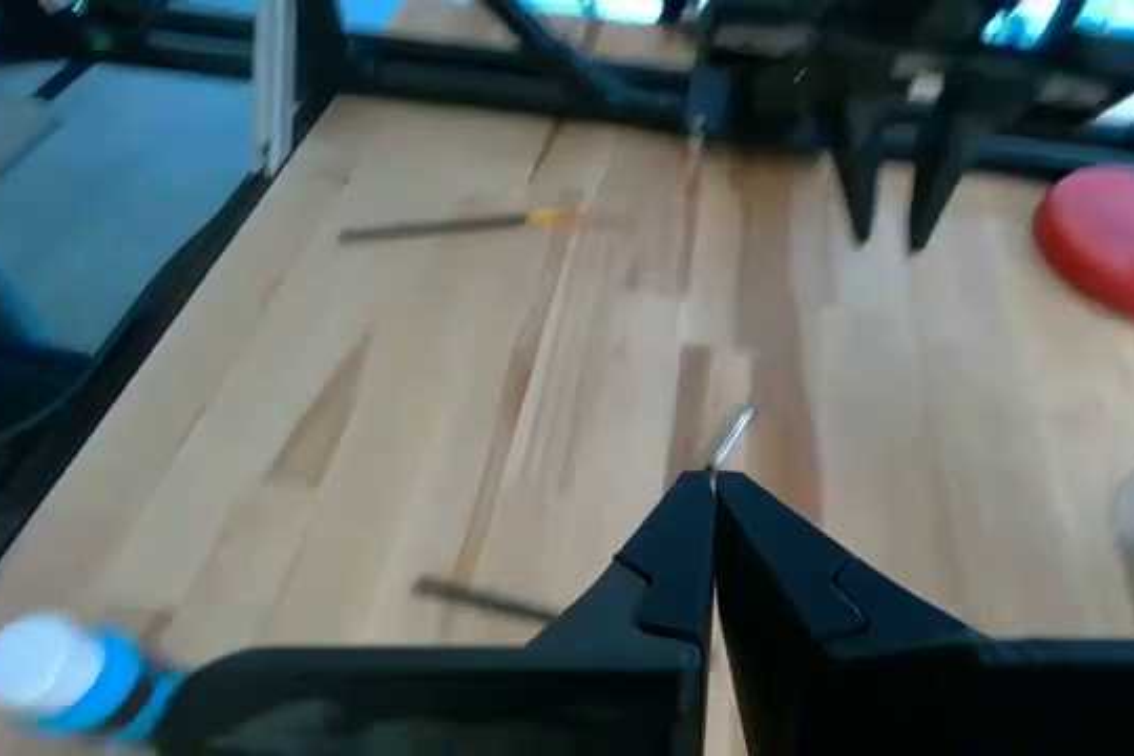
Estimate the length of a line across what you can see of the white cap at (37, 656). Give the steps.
Physical span ≈ 3.1 cm
Endpoints: (37, 614), (37, 715)
Span in pixels = 715 - 614 = 101 px
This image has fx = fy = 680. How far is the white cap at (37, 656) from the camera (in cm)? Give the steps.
Distance from the camera = focal length × physical span / span in pixels = 680 × 3.1 / 101 = 20.9 cm
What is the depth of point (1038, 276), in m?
0.493
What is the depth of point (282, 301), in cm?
43.6
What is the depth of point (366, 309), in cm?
43.6
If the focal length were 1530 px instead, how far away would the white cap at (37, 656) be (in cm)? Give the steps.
Distance from the camera = focal length × physical span / span in pixels = 1530 × 3.1 / 101 = 47.0 cm
